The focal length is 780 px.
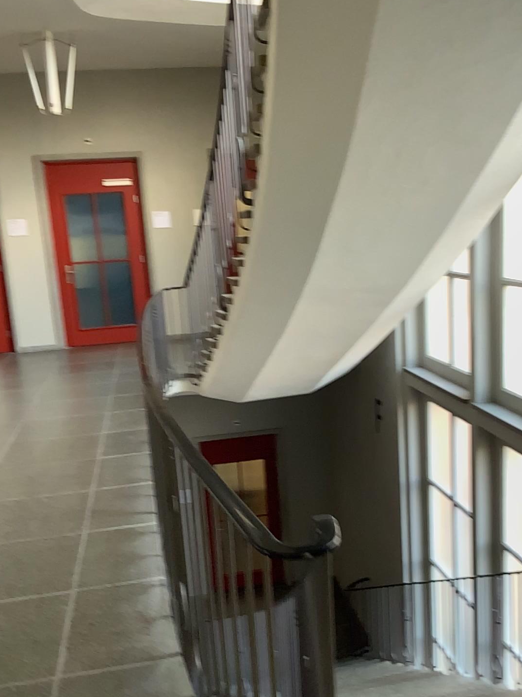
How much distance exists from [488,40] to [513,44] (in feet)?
0.40

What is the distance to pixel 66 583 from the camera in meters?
3.42

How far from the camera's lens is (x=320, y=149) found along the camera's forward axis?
3863 mm

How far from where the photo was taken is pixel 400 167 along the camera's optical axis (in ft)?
13.2

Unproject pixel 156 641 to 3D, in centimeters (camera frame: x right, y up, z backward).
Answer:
(-39, -109, -287)

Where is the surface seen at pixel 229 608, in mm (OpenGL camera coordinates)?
(-76, -630, -1856)

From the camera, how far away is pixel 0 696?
260cm

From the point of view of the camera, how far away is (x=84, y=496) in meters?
4.54

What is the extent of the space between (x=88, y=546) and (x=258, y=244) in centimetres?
205

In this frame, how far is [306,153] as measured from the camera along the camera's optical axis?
3913mm

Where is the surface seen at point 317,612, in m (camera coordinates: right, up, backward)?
(0.12, -0.55, -1.60)

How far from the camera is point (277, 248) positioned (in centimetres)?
474

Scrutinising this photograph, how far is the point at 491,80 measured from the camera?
344 centimetres

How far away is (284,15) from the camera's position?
319 centimetres

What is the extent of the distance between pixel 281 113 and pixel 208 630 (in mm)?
2583
